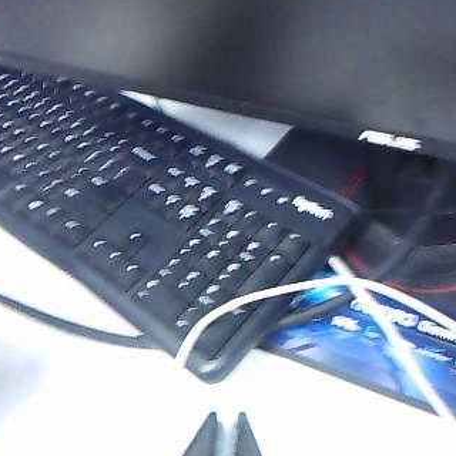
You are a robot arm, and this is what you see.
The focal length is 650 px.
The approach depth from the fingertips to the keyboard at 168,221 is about 30.2cm.
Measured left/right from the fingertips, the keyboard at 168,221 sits 8.0cm left.
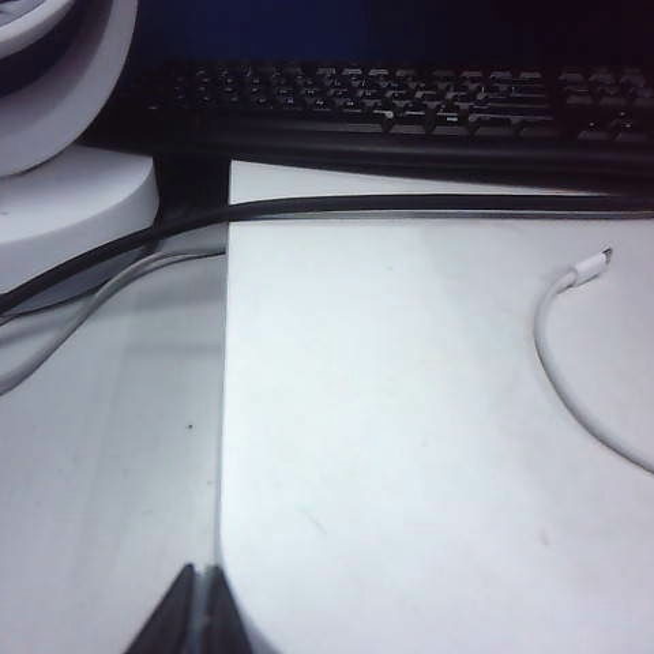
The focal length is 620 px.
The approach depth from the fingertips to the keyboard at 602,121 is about 29.2cm.
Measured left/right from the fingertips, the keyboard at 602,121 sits 19.4cm right.
